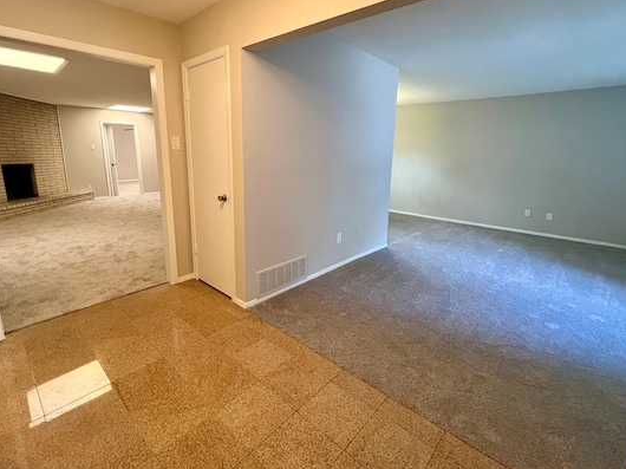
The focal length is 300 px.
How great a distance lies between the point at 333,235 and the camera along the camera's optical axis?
3.45 m

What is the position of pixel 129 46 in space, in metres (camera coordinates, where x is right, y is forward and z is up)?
(-1.53, 2.34, 1.57)

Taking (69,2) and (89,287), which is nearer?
(69,2)

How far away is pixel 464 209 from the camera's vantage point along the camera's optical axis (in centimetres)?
603

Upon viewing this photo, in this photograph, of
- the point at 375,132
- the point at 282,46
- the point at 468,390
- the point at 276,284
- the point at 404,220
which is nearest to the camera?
the point at 468,390

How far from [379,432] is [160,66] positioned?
3156 mm

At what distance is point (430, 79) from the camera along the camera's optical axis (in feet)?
13.9

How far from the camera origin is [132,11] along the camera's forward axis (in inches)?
90.4

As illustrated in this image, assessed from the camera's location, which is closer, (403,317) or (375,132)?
(403,317)

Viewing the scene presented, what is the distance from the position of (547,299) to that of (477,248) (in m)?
1.57

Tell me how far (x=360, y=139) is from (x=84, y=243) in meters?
4.10

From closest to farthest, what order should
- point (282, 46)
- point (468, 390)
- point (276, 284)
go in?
point (468, 390)
point (282, 46)
point (276, 284)

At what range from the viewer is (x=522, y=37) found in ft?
8.76

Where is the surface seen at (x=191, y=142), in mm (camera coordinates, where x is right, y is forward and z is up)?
(-1160, 2769, 885)

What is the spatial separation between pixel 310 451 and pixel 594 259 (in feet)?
15.6

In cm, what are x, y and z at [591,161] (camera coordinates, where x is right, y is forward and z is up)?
(423, 476, 114)

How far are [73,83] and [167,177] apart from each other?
12.1 ft

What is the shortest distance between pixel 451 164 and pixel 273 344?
5.33m

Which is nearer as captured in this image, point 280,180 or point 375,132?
point 280,180

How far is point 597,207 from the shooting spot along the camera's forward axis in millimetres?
4845

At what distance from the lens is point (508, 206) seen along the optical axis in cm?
558

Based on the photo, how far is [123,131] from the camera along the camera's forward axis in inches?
448

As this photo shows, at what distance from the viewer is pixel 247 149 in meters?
2.34
